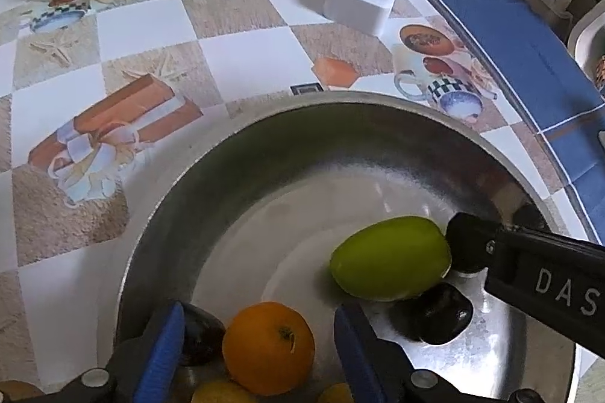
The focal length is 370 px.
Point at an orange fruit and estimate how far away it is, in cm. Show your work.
Pixel: (267, 344)
Edges: (222, 348), (314, 348)
Span in pixels = 314 - 222 = 92 px
Physical span ≈ 3.5 cm
Depth = focal length * physical span / span in pixels = 370 * 3.5 / 92 = 14.1 cm
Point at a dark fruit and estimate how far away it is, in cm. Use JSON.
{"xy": [203, 331], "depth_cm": 13.8}
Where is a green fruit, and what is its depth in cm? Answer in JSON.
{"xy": [398, 257], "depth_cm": 14.4}
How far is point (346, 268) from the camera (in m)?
0.150
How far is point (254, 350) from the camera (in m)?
0.129
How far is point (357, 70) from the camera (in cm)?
23.0
